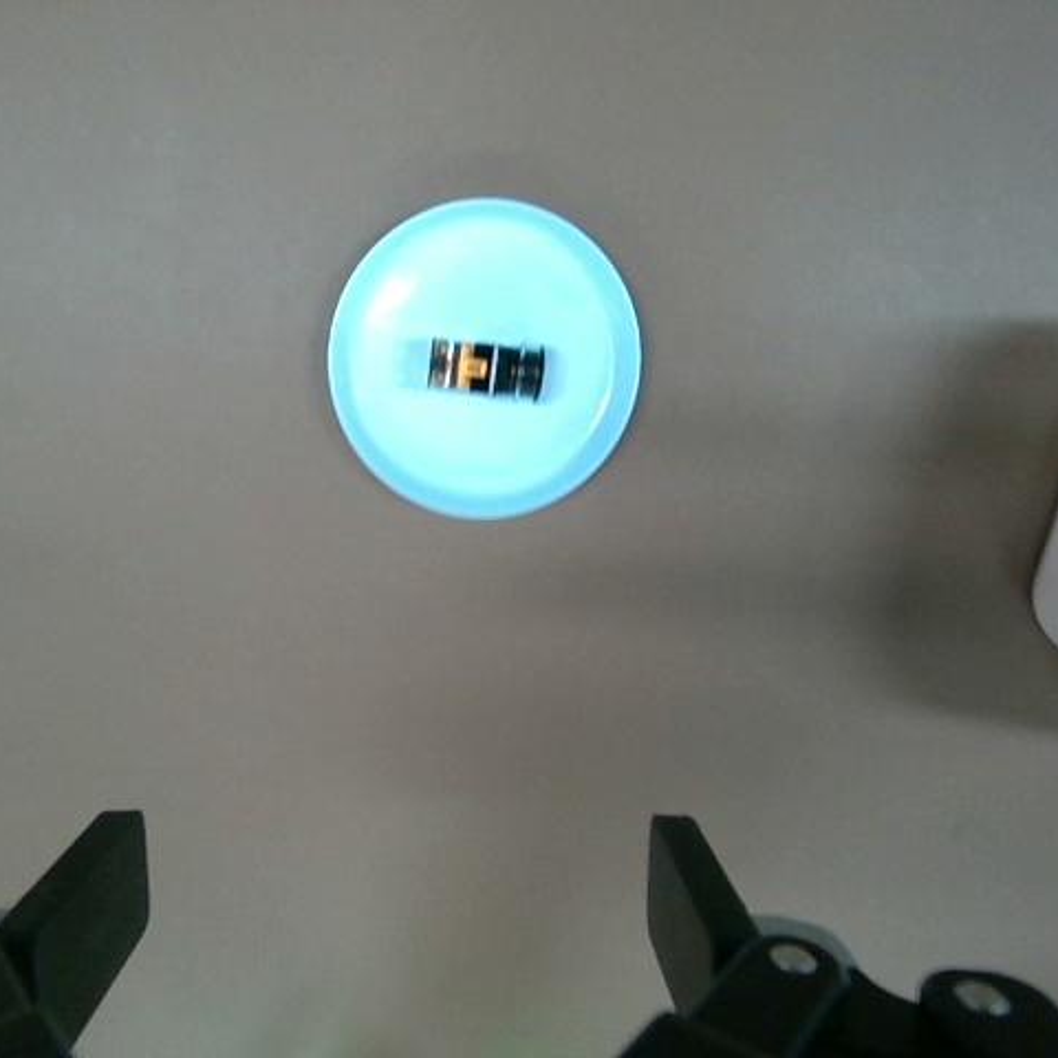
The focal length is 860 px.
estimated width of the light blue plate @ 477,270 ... 185 millimetres
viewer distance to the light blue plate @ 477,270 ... 506 millimetres
